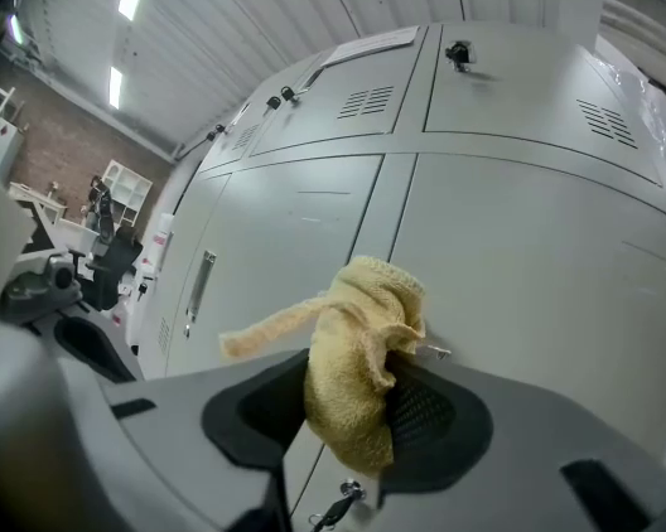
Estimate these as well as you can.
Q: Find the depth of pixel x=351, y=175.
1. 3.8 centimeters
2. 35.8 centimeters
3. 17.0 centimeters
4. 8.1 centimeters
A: 3
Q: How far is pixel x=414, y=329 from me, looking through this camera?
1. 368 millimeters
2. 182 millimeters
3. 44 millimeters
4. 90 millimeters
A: 4
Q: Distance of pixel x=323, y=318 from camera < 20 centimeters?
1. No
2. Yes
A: 2
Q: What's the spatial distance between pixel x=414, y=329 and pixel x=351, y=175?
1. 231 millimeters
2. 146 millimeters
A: 2
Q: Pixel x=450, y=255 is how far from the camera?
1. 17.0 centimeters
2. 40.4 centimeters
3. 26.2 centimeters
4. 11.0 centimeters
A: 4
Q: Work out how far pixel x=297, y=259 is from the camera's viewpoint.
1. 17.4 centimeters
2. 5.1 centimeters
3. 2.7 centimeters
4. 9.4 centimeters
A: 1
